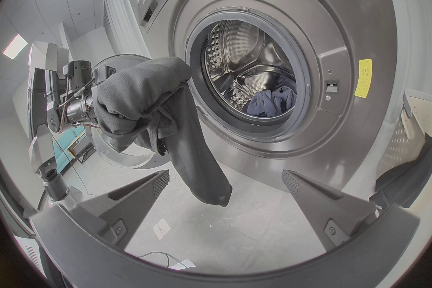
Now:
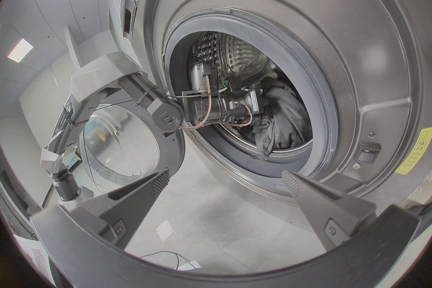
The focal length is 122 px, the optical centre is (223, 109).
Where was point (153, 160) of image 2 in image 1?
hidden
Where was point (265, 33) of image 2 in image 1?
[265, 22]
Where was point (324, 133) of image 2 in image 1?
[301, 74]
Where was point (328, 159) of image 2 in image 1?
[308, 93]
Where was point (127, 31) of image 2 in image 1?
[146, 20]
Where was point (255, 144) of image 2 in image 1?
[254, 116]
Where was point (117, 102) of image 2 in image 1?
hidden
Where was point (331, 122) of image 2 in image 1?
[303, 66]
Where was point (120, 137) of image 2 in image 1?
hidden
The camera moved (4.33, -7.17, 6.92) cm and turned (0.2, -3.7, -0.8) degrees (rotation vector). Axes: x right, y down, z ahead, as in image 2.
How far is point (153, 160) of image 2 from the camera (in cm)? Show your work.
Match in image 1: hidden, so can't triangulate
Estimated depth ≈ 36.4 cm
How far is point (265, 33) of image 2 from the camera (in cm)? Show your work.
Match in image 1: (265, 22)
Lens distortion: too large to triangulate
Estimated depth ≈ 7.7 cm
